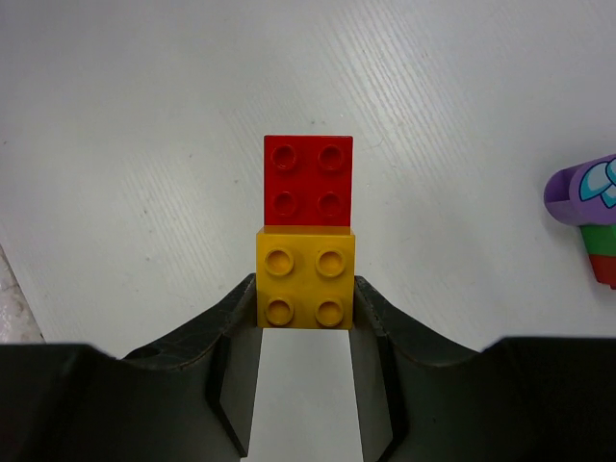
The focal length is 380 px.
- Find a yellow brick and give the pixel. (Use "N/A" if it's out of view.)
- <304, 276>
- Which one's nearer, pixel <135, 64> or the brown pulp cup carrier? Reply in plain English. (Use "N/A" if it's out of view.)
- N/A
